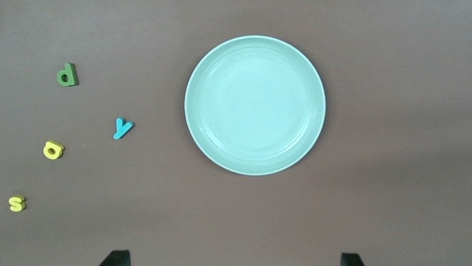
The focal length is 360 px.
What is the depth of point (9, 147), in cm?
54.6
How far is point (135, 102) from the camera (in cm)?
52.9
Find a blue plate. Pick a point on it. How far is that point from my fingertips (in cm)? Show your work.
Where the fingertips would meet: pixel (238, 260), depth: about 16.4 cm
Blue plate: pixel (254, 102), depth: about 52.4 cm
Forward = object depth - fingertip depth = 52.4 - 16.4 = 36.0 cm
Right of the fingertips: about 0.0 cm
Down from the fingertips: about -10.2 cm
Distance = sqrt(forward^2 + right^2 + down^2) = sqrt(36.0^2 + 0.0^2 + (-10.2)^2) = 37.4 cm
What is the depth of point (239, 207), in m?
0.564
